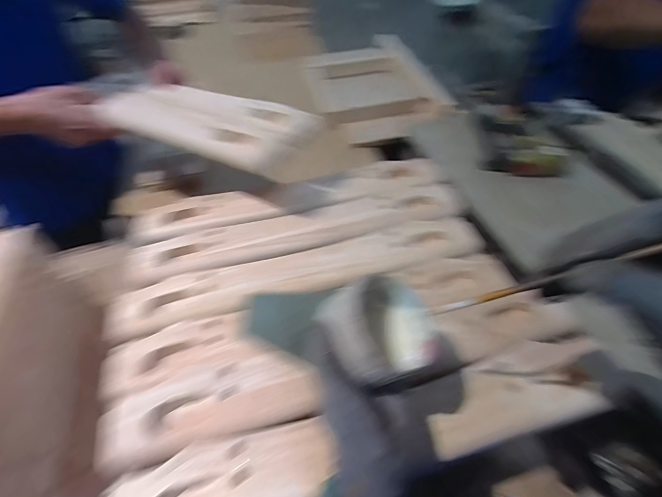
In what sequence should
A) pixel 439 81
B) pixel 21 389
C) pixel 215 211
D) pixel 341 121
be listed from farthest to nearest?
1. pixel 439 81
2. pixel 341 121
3. pixel 215 211
4. pixel 21 389

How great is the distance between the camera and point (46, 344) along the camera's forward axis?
394 mm

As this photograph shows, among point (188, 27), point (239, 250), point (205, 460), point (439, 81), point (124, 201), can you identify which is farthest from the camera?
point (439, 81)

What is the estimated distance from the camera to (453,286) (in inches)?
17.23

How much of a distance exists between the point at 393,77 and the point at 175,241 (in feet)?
2.706

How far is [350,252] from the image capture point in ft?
1.526

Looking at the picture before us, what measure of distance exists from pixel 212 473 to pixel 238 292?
197 mm

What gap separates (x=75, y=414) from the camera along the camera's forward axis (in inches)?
16.40

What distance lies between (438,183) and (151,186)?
0.665m

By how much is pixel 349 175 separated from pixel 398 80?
22.56 inches

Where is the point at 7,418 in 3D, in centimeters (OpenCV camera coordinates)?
(-30.4, 16.0, 31.7)

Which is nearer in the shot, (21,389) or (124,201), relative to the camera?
(21,389)

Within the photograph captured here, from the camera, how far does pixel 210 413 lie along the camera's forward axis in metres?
0.336

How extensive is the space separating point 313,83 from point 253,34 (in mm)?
449

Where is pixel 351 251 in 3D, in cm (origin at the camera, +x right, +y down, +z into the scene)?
(2.8, 0.5, 46.5)

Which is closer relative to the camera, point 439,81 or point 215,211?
point 215,211

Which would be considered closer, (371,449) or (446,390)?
(371,449)

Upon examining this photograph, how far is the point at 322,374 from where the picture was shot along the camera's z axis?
24.4 centimetres

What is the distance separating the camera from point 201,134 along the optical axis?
492mm

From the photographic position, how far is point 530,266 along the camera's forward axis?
0.535 meters

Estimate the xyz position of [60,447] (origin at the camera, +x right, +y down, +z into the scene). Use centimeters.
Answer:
(-30.3, 22.3, 37.8)

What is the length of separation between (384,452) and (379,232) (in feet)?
1.049

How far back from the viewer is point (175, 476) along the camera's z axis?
30.3cm
